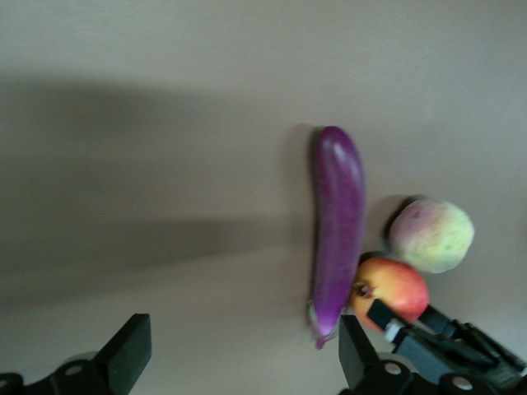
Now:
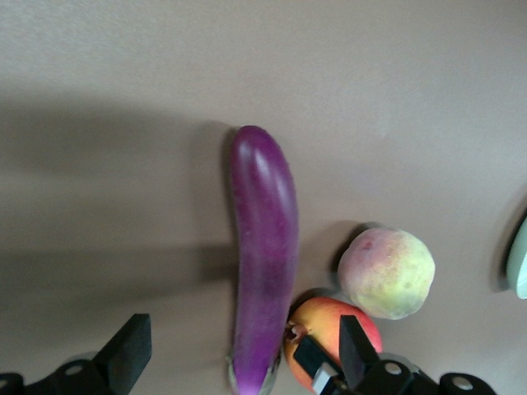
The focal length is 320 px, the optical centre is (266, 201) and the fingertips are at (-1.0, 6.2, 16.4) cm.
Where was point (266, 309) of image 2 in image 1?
[342, 262]
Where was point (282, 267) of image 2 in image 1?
[355, 230]
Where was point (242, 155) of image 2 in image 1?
[326, 149]
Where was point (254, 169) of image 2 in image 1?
[335, 158]
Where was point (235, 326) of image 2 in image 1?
[315, 276]
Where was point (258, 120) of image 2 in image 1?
[332, 119]
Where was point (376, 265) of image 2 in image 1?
[422, 230]
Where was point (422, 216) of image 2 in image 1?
[462, 190]
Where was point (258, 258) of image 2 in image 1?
[337, 224]
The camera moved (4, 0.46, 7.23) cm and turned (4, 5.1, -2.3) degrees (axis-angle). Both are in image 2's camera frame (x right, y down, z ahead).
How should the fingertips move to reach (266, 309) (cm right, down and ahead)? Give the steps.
Same point in image 1: (342, 262)
Lens distortion: small
Without the rotation = (342, 262) rotated by (-4, -5.1, 2.3) degrees = (310, 287)
Disparity in x = 310 - 266 = 44 px
Pixels from centre = 310 - 266 = 44 px
Depth = (focal length * move right - pixels from centre * move ahead) / disparity = (320 * 4 - 44 * 7.23) / 44 = (1280 - 318.12) / 44 = 961.88 / 44 = 21.9 cm
Right of the camera = (x - centre x) * depth / focal length = (266 - 266) * 21.9 / 320 = 0.0 cm
Down from the camera = (y - centre y) * depth / focal length = (309 - 201) * 21.9 / 320 = 7.4 cm
From the fingertips = (right, down, depth) - fingertips = (0.0, 7.4, 21.9) - (-1.0, 6.2, 16.4) = (1.0, 1.2, 5.5) cm
Between the fingers? no
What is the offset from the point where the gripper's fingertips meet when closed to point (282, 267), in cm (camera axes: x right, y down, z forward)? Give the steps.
Same point in image 1: (355, 230)
Lens distortion: small
Without the rotation = (355, 230) rotated by (-4, -5.1, 2.3) degrees = (324, 255)
Disparity in x = 324 - 282 = 42 px
Pixels from centre = 324 - 266 = 58 px
Depth = (focal length * move right - pixels from centre * move ahead) / disparity = (320 * 4 - 58 * 7.23) / 42 = (1280 - 419.34) / 42 = 860.66 / 42 = 20.5 cm
Right of the camera = (x - centre x) * depth / focal length = (282 - 266) * 20.5 / 320 = 1.0 cm
Down from the camera = (y - centre y) * depth / focal length = (267 - 201) * 20.5 / 320 = 4.2 cm
From the fingertips = (right, down, depth) - fingertips = (1.0, 4.2, 20.5) - (-1.0, 6.2, 16.4) = (2.0, -2.0, 4.1) cm
Between the fingers? no
